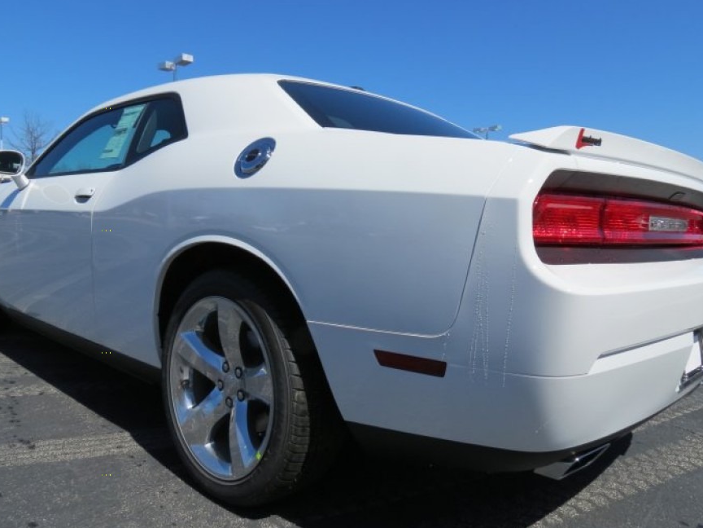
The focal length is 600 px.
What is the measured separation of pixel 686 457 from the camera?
2.82 meters

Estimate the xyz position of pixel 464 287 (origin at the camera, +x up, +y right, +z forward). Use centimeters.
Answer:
(-6, 29, 153)

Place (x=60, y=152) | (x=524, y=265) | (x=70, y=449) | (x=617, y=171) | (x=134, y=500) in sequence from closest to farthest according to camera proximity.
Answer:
(x=524, y=265)
(x=617, y=171)
(x=134, y=500)
(x=70, y=449)
(x=60, y=152)

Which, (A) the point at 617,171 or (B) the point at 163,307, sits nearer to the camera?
(A) the point at 617,171

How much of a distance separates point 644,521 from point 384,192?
1.56 m

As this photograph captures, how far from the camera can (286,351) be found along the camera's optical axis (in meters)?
1.90

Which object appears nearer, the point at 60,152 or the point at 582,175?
the point at 582,175

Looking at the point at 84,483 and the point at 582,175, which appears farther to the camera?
the point at 84,483

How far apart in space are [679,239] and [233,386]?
66.6 inches

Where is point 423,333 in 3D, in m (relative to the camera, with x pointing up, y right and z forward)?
(-0.18, 0.19, 1.59)

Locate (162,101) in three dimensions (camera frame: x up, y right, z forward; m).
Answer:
(0.75, -0.87, 2.78)

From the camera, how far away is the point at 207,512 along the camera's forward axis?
83.1 inches

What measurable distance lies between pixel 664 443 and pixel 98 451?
8.67 ft

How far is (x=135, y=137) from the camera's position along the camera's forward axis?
279cm

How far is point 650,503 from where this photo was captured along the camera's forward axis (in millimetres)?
2325

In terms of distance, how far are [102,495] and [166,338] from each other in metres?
0.60

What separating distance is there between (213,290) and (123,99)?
1.53 meters

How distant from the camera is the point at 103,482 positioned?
2.30 meters

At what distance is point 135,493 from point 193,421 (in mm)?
332

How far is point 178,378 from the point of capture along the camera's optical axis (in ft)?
7.59

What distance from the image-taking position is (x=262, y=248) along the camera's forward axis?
1948mm

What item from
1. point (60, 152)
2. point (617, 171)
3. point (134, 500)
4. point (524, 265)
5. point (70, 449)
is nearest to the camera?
point (524, 265)

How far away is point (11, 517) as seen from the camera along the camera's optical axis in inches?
80.3
